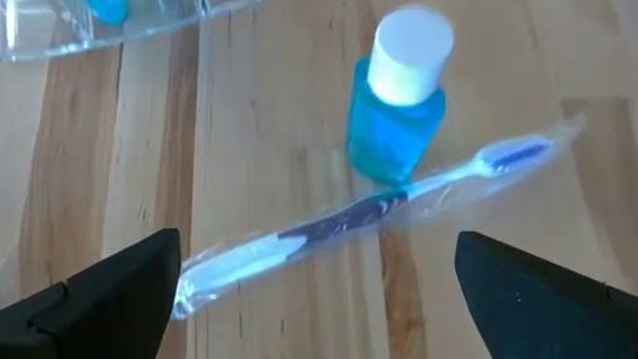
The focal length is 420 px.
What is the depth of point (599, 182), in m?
0.198
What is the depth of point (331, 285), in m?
0.196
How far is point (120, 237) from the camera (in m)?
0.214
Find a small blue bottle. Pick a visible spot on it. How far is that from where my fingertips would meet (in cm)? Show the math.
Where the fingertips would meet: at (318, 256), depth ~ 11.0 cm
Small blue bottle: at (396, 100), depth ~ 13.7 cm
Forward = object depth - fingertip depth = 13.7 - 11.0 = 2.7 cm
Right of the fingertips ~ 2.8 cm
Down from the fingertips ~ -4.6 cm
Distance = sqrt(forward**2 + right**2 + down**2) = sqrt(2.7**2 + 2.8**2 + (-4.6)**2) = 6.0 cm
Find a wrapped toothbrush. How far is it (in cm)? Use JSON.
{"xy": [361, 213], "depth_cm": 19.7}
